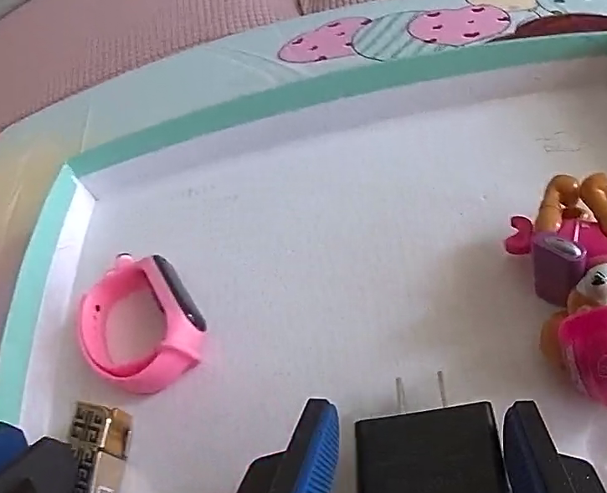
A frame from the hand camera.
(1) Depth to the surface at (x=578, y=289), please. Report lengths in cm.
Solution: Maybe 13.3 cm.
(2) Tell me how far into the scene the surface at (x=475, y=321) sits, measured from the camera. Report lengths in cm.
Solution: Looks like 16.4 cm.
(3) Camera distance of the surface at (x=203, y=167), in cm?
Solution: About 25.5 cm.
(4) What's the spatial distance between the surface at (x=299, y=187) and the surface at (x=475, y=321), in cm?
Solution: They're about 10.1 cm apart.
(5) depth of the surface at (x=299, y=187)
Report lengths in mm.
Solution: Depth: 228 mm.
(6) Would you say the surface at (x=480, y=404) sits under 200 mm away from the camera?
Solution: yes
